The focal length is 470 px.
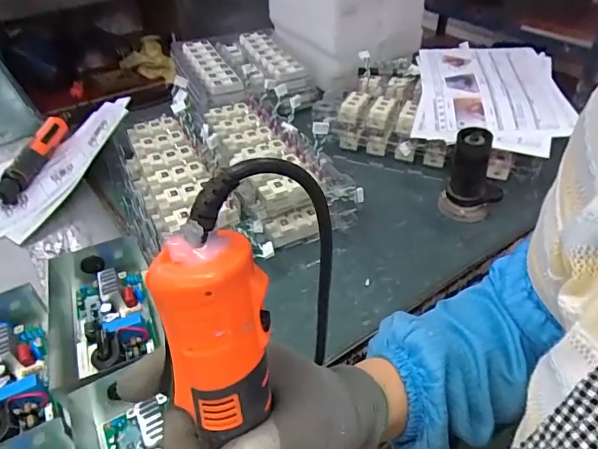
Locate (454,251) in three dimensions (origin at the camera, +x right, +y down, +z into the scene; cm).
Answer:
(22.6, 4.0, 68.0)

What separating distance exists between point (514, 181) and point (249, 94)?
53.8 centimetres

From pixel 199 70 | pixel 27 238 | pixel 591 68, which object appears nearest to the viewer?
pixel 27 238

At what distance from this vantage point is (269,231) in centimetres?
68.7

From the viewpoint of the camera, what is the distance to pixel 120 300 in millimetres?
563

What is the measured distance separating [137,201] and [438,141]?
1.685ft

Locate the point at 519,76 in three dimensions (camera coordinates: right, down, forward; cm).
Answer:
(41.4, -27.8, 87.4)

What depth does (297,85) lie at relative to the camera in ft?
3.494

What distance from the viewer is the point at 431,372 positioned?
0.301m

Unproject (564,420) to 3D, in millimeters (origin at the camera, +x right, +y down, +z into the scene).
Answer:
(101, 75, 178)

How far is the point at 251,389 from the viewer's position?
224mm

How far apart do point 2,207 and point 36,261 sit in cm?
19.0

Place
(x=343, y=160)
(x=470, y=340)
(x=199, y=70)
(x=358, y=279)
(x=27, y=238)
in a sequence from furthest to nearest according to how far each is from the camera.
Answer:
(x=199, y=70)
(x=343, y=160)
(x=27, y=238)
(x=358, y=279)
(x=470, y=340)

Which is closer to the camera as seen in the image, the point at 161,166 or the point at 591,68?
the point at 161,166

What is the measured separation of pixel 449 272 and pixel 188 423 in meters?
0.477

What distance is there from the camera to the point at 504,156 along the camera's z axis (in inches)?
31.89

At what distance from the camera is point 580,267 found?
21.0cm

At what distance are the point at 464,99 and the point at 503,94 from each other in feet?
0.228

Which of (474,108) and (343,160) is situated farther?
(343,160)

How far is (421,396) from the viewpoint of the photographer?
0.310m

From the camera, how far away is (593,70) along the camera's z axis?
7.350ft

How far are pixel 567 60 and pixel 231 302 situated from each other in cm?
258.5

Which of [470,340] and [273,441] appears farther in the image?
[470,340]
